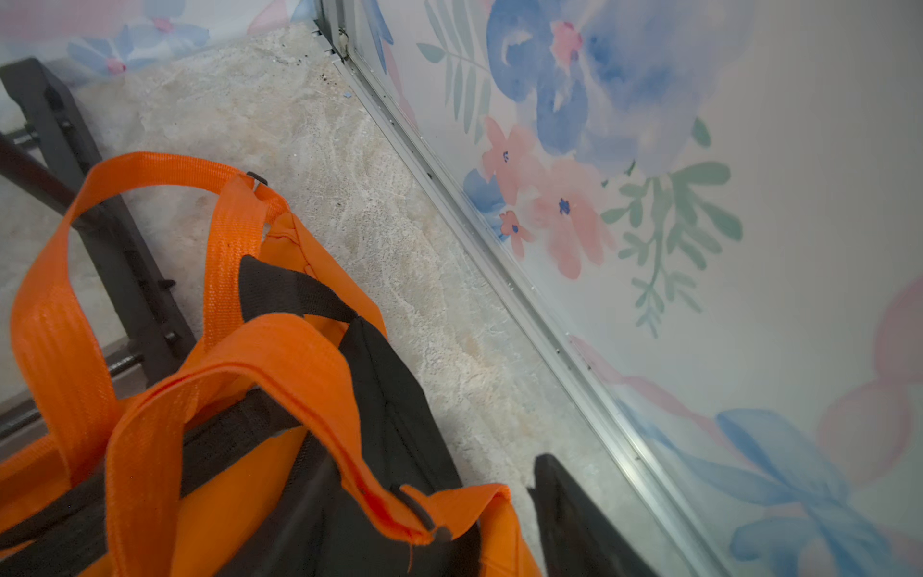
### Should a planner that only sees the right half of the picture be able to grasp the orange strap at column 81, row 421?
no

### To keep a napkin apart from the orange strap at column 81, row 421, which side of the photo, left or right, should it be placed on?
right

